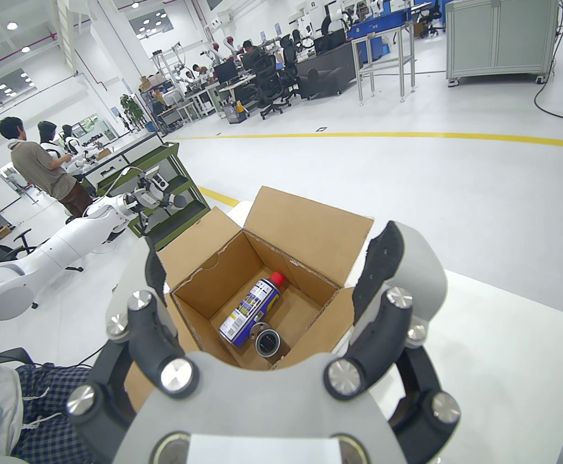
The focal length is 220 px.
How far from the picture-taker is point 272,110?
4.42 m

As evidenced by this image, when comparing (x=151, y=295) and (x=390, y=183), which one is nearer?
(x=151, y=295)

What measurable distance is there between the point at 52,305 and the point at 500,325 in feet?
10.25

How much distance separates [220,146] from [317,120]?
175.6 centimetres

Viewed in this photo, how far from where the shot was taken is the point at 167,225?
2.05 meters

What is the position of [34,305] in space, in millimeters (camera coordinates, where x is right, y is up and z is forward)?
(-2570, -773, 2008)

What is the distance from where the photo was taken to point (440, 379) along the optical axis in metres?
0.36

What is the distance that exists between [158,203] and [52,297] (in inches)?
102.76

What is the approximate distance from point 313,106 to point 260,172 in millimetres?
2092

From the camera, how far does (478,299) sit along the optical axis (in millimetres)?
416

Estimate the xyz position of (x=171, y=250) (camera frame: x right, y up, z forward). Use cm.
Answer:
(-29.1, -5.0, 56.0)

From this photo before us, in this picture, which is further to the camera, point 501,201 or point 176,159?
point 176,159

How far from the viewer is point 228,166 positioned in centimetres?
306.4

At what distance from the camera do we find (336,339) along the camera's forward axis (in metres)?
0.24

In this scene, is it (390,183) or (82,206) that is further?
(82,206)

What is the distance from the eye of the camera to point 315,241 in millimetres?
411

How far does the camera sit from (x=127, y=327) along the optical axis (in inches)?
2.79

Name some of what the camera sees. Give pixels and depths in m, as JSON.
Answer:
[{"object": "spray can", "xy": [252, 309], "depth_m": 0.498}, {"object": "cardboard box", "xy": [305, 230], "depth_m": 0.430}]
